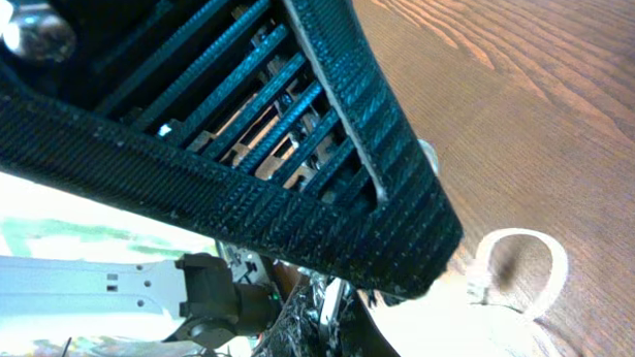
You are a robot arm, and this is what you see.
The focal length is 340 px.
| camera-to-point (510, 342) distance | 12 inches |
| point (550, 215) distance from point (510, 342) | 5 inches |
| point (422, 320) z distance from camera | 14 inches |
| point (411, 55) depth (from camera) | 19 inches |
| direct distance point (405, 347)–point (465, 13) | 16 inches |
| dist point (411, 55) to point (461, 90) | 4 inches |
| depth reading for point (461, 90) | 16 inches |
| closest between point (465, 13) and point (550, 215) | Point (550, 215) |
